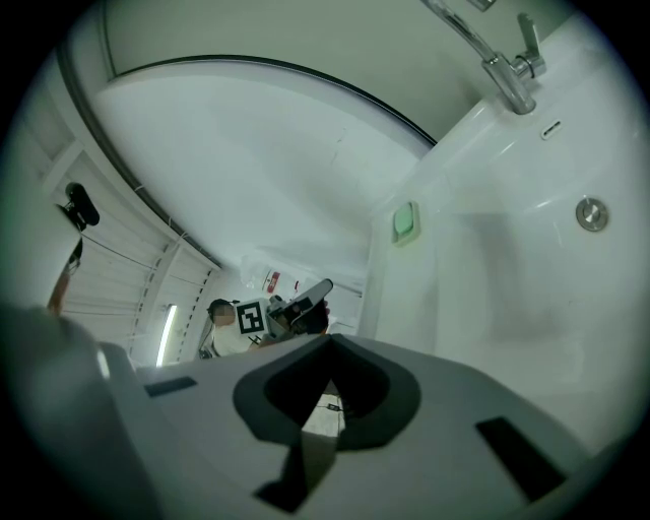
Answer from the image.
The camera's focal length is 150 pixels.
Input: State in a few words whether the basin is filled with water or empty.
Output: empty
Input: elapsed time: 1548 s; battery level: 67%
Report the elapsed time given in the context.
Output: The elapsed time is 1548 s.
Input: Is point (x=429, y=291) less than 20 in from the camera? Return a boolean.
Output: true
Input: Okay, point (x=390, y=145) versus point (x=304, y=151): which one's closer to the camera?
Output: point (x=390, y=145)
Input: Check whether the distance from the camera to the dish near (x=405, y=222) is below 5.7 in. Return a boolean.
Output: false
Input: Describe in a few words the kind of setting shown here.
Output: a washing area with a mirror
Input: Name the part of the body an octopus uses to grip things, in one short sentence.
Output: An octopus grips things with the suckers on its arms.
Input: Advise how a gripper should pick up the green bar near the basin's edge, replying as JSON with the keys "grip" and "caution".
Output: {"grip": "close gently on two opposite sides of the bar", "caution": "it may be slippery, so lift slowly and avoid squeezing hard"}
